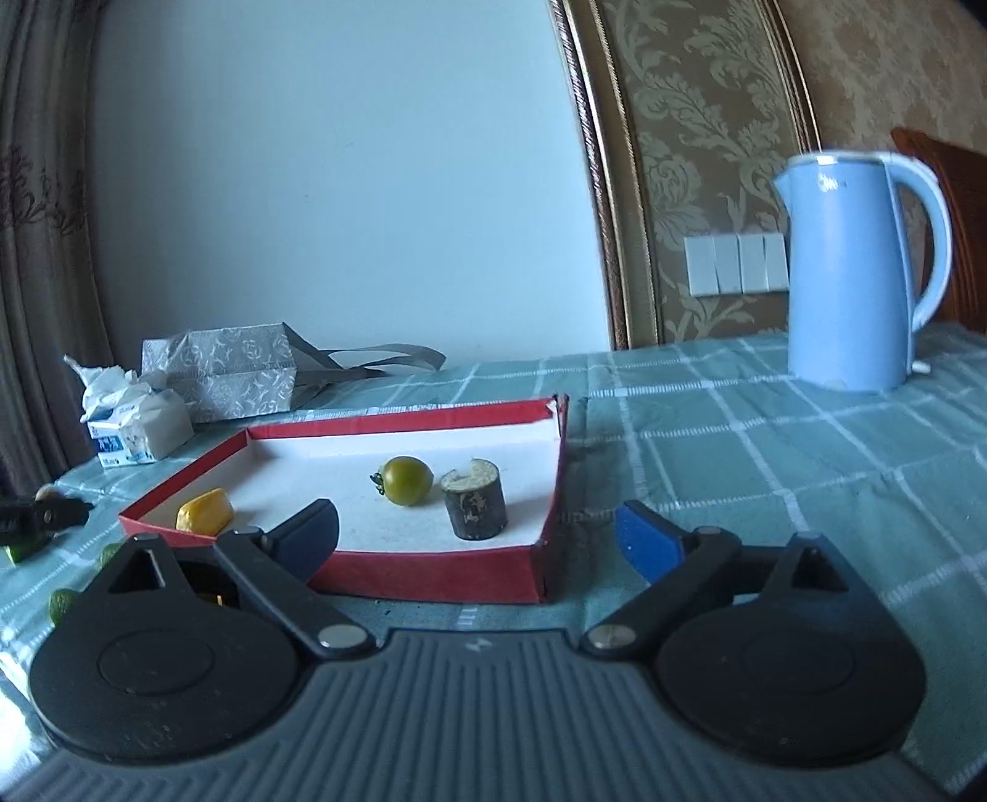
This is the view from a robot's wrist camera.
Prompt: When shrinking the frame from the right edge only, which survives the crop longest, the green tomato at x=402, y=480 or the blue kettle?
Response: the green tomato

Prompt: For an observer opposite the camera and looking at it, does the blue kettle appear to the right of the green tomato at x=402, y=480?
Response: no

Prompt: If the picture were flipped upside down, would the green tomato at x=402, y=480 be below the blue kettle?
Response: no

